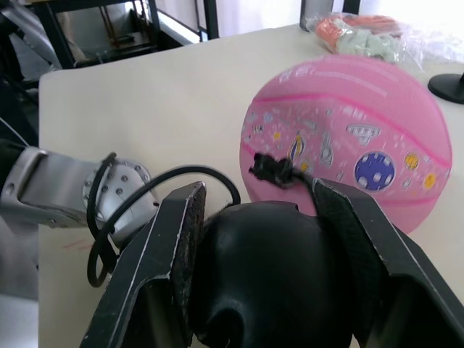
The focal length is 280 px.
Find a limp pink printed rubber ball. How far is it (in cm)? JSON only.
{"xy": [355, 122], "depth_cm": 19.4}
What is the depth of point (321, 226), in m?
0.08
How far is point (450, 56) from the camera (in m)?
0.57
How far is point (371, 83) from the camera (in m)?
0.20
